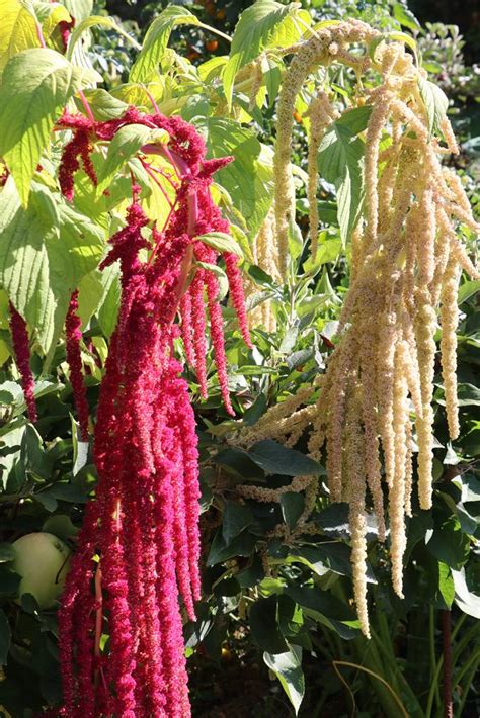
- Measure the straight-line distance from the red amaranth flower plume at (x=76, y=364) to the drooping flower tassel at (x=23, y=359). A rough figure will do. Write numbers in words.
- six centimetres
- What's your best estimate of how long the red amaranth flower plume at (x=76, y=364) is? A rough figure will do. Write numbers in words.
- thirteen centimetres
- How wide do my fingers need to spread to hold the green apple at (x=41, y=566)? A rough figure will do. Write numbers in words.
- eight centimetres
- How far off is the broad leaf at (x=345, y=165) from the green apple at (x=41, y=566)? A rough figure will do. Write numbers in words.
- fifty-three centimetres
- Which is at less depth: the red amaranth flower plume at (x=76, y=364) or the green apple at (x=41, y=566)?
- the red amaranth flower plume
